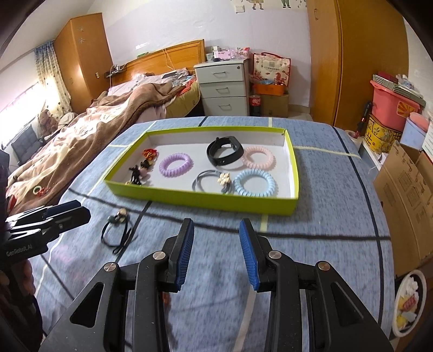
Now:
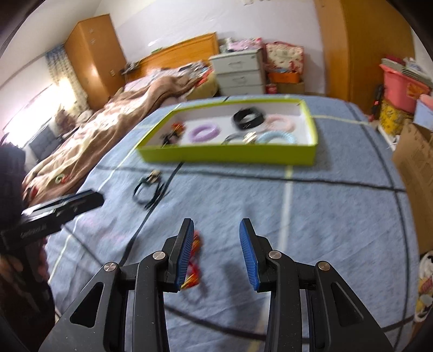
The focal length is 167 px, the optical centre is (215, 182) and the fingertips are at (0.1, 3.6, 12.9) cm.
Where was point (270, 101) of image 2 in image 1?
[251, 130]
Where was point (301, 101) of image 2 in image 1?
[285, 131]
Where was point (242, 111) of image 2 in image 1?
[219, 139]
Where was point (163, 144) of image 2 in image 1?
[131, 180]
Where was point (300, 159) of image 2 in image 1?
[277, 209]
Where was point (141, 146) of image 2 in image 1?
[109, 179]
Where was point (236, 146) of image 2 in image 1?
[206, 194]
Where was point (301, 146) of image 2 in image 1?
[280, 199]
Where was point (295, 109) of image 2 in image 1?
[278, 139]
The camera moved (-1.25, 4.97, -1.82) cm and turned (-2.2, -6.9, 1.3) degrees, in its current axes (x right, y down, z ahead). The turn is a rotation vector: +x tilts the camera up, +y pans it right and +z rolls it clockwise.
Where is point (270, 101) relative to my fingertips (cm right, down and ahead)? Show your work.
In image 1: (251, 130)
Lens distortion: too large to triangulate
Estimated depth ≈ 27.5 cm
Right of the camera ≈ 10.4 cm
Down from the camera ≈ -15.0 cm
Offset = (right, down, depth) - fingertips = (10.4, -15.0, 27.5) - (0.1, 3.6, 12.9) = (10.3, -18.6, 14.6) cm
Between the fingers? no
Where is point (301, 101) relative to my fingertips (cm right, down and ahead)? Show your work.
In image 1: (285, 131)
Lens distortion: too large to triangulate
Estimated depth ≈ 24.4 cm
Right of the camera ≈ 15.5 cm
Down from the camera ≈ -14.5 cm
Offset = (right, down, depth) - fingertips = (15.5, -14.5, 24.4) - (0.1, 3.6, 12.9) = (15.4, -18.1, 11.5) cm
Between the fingers? no
